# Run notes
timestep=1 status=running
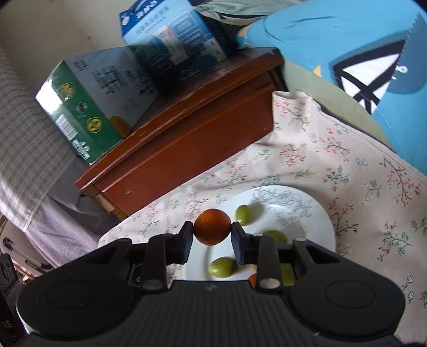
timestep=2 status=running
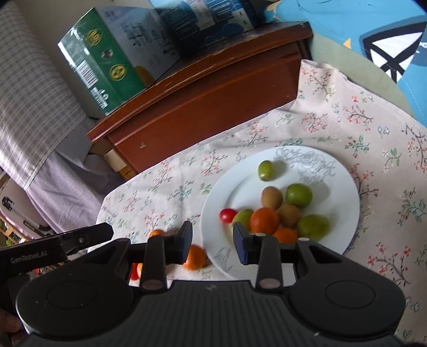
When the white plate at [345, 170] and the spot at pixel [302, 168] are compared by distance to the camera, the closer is the white plate at [345, 170].
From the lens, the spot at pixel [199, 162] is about 14.7 inches away.
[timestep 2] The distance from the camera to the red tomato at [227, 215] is 9.8 inches.
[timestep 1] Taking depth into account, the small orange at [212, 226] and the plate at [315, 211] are 6.2 inches apart.
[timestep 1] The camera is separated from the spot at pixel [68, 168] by 22.6 inches.
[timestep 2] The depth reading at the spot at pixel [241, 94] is 13.5 inches.
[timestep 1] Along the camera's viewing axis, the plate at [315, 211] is 8.7 inches out.
